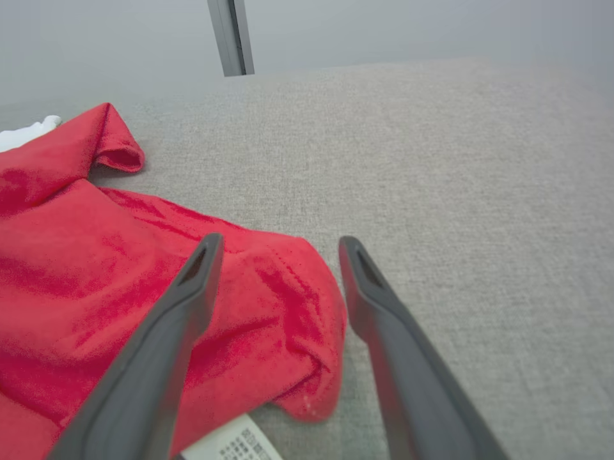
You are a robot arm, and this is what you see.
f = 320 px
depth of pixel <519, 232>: 16.4 cm
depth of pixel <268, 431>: 11.3 cm
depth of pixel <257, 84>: 31.2 cm
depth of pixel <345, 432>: 11.2 cm
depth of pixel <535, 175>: 19.3 cm
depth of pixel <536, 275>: 14.7 cm
